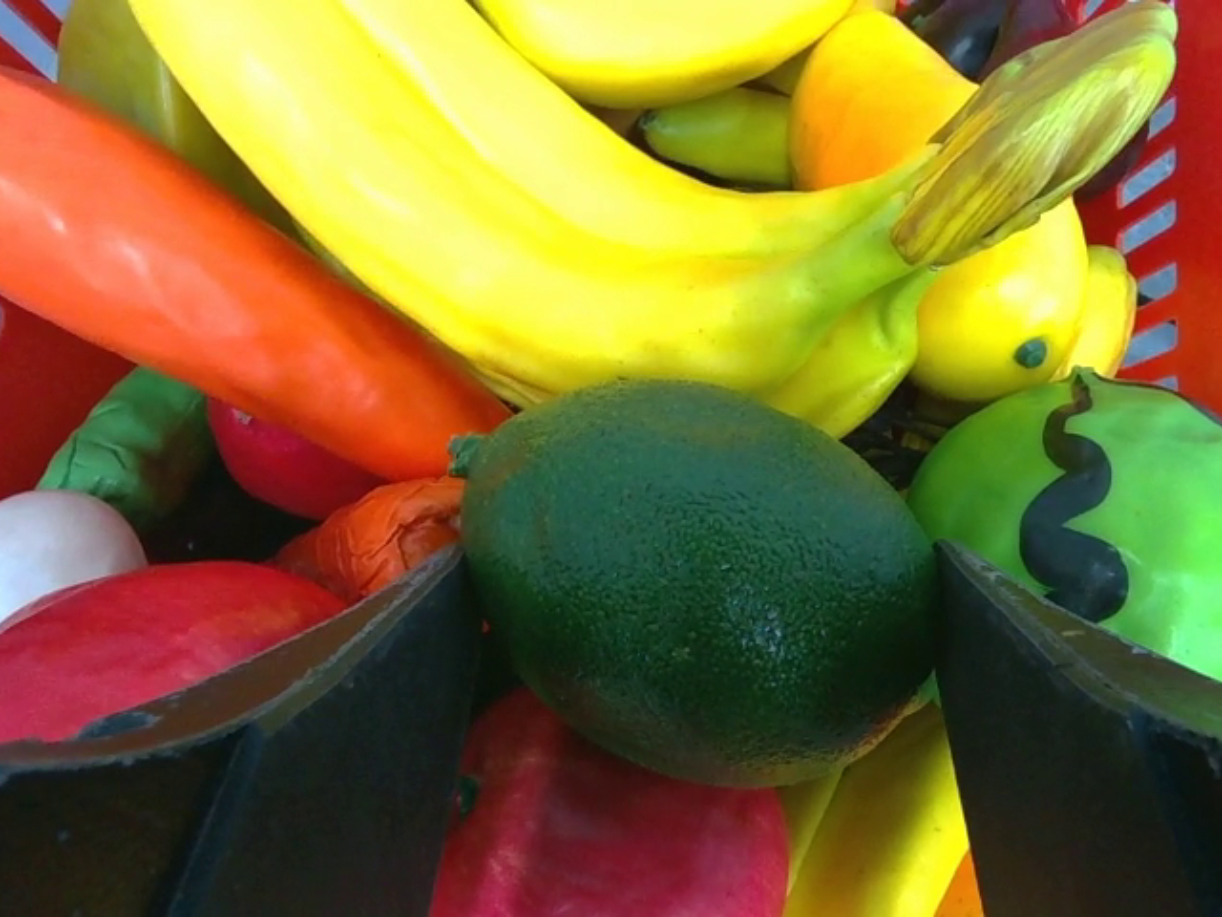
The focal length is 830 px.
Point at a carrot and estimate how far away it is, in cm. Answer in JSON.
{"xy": [44, 195], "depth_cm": 14.7}
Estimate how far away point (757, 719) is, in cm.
11.1
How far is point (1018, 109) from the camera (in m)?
0.114
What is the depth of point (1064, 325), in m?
0.175
